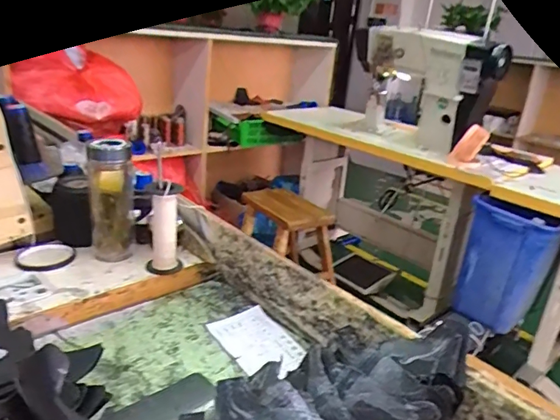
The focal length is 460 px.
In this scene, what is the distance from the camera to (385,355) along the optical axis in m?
0.525

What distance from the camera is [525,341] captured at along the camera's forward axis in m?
1.903

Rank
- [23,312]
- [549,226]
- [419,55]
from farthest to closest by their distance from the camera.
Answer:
[419,55] → [549,226] → [23,312]

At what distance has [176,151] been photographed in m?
2.180

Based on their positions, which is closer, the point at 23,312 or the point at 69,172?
the point at 23,312

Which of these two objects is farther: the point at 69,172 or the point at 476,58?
the point at 476,58

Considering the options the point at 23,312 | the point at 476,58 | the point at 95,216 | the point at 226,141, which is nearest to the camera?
the point at 23,312

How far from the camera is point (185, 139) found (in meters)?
2.097

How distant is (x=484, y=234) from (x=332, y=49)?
1.358 metres

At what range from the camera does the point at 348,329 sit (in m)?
0.613

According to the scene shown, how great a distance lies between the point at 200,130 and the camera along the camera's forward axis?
6.936 ft

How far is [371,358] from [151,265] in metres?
0.410

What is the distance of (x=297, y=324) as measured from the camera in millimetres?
687

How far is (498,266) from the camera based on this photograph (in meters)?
1.519

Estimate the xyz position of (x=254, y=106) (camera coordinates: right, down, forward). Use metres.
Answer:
(-0.141, -0.565, 2.513)

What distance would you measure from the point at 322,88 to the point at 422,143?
91.3 centimetres

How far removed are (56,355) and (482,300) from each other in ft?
4.842

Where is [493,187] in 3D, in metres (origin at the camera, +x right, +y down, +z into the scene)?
(0.699, -0.075, 1.508)

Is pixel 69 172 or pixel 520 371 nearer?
pixel 69 172

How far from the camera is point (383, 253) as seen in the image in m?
2.501

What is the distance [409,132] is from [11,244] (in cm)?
164.0

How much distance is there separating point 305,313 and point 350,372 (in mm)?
165

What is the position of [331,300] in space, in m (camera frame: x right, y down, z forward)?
(0.070, 0.122, 0.624)
